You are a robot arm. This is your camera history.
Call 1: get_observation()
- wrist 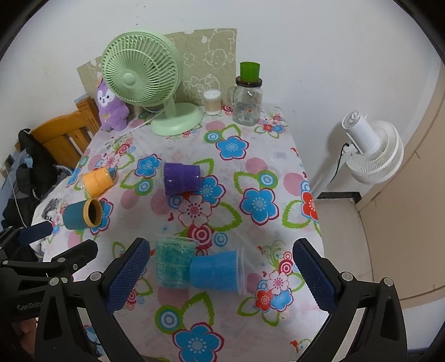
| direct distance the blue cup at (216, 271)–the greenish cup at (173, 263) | 7 cm. |
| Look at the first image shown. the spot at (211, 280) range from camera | 22 cm. |
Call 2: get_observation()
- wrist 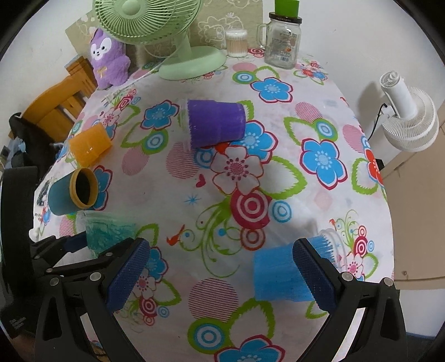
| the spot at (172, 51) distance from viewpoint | 38 cm. |
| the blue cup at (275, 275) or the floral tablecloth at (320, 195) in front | The blue cup. |
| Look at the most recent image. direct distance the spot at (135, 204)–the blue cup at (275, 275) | 20 cm. |
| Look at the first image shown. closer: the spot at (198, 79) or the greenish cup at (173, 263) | The greenish cup at (173, 263). |
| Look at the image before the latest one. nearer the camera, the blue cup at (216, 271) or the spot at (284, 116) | The blue cup at (216, 271). |
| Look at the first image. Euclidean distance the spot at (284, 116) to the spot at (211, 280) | 64 cm. |
